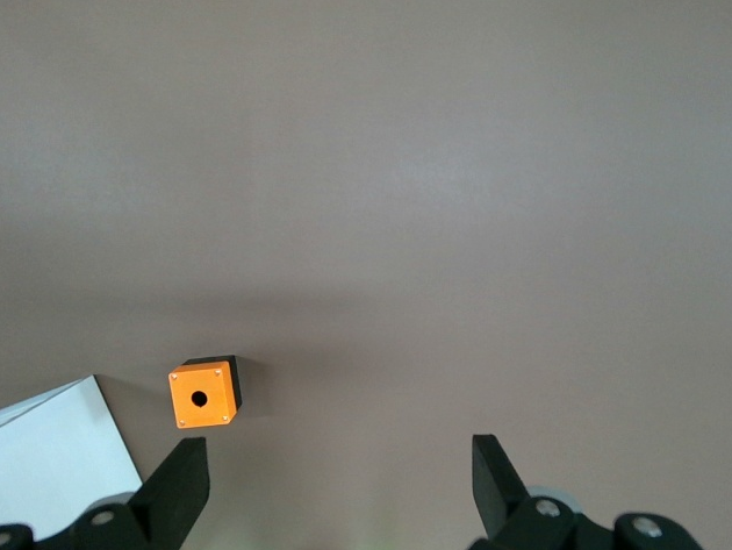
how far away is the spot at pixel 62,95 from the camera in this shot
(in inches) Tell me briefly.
I'd say 24.0 inches.
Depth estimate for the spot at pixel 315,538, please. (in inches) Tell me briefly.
The camera is 27.1 inches from the spot at pixel 315,538.
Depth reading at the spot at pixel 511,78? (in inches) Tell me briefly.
Somewhere near 23.6 inches.
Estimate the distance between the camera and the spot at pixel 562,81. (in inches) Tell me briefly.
Around 23.5 inches.
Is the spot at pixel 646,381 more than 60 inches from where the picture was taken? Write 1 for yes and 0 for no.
0
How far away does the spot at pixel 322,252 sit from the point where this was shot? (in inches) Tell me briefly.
24.9 inches, roughly.
